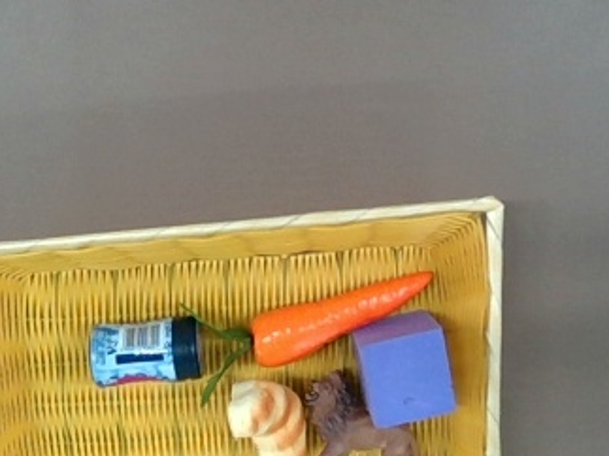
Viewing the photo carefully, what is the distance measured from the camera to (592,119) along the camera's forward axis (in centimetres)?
54.4

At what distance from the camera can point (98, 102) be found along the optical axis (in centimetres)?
53.0

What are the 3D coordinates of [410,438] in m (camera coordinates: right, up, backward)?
(0.079, -0.159, -0.556)

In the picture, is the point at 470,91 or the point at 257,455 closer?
the point at 470,91

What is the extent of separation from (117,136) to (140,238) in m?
0.095

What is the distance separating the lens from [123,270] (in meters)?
0.549

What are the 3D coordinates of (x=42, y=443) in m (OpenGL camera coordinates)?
(-0.211, -0.174, -0.573)

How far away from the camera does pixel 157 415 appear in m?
0.571

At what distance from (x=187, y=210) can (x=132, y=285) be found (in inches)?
2.83

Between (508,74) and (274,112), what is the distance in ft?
0.563

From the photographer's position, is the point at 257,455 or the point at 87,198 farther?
the point at 257,455

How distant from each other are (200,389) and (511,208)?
0.902 ft

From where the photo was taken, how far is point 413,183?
0.548 m

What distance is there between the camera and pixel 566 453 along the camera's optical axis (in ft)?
1.932

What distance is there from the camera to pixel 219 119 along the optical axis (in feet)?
1.757

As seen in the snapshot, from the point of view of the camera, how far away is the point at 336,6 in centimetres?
52.4

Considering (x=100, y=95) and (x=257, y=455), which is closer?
(x=100, y=95)
